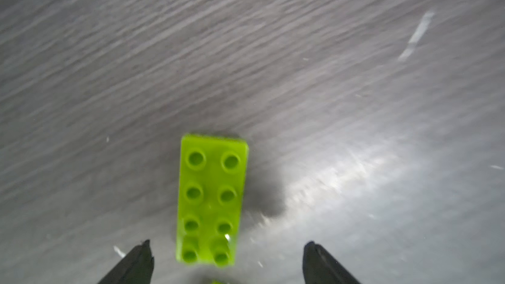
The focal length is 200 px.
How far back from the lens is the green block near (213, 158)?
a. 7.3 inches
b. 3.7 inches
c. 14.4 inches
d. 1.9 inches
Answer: b.
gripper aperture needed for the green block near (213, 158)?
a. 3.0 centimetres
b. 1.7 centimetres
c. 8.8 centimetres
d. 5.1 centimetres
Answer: a.
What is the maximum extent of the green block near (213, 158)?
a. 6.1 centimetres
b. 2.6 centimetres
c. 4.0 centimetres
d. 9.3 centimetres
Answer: a.
